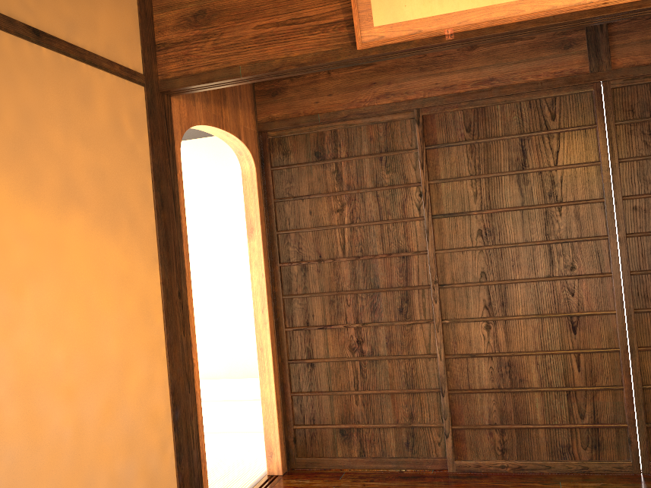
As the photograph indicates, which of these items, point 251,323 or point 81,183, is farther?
point 251,323

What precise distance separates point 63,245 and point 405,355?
2.18 metres

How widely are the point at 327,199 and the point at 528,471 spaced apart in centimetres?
183

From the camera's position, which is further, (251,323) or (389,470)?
(251,323)

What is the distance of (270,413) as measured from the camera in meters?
3.89

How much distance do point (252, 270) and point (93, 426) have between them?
69.6 inches

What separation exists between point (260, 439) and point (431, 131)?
2.43m

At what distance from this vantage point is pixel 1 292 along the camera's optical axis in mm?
1887

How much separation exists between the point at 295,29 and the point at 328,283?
5.46ft

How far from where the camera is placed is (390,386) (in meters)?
3.84

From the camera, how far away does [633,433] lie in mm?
3447

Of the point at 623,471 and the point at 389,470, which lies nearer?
the point at 623,471

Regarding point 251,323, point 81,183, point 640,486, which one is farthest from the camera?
point 251,323

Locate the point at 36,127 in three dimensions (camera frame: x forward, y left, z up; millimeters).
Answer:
(2090, 906, 365)

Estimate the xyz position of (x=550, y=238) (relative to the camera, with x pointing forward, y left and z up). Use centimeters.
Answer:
(356, -118, 3)

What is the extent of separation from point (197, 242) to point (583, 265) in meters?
4.64

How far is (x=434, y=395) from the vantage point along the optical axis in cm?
378

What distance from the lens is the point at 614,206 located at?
11.3 ft

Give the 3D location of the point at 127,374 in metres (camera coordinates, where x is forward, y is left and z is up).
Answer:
(2.46, 0.72, -0.48)

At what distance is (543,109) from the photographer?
140 inches

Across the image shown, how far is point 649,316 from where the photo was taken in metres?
3.43

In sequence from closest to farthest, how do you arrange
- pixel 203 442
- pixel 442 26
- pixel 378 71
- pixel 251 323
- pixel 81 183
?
1. pixel 81 183
2. pixel 442 26
3. pixel 203 442
4. pixel 378 71
5. pixel 251 323

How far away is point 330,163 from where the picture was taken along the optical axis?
3.92 m
